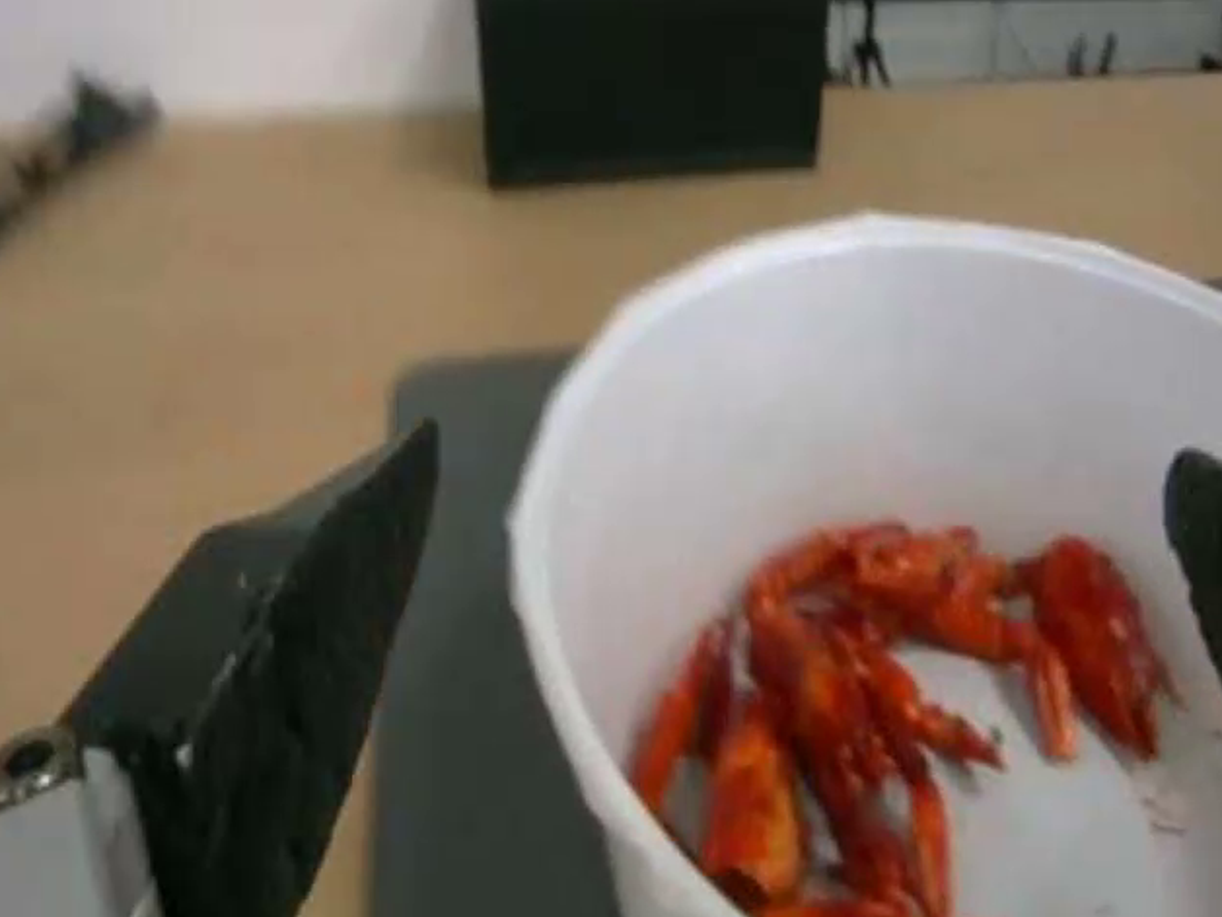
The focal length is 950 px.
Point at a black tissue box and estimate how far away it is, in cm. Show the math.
Location: (631, 63)
Endpoints: (479, 47), (825, 29)
Size in the image = √((825 − 479)² + (47 − 29)²) = 346 px
True size ≈ 19.8 cm
Depth = focal length × true size / size in the image = 950 × 19.8 / 346 = 54.4 cm
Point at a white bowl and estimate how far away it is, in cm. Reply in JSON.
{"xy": [1008, 384], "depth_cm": 31.2}
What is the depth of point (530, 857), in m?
0.272
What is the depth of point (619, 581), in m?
0.259
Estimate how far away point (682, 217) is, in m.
0.548
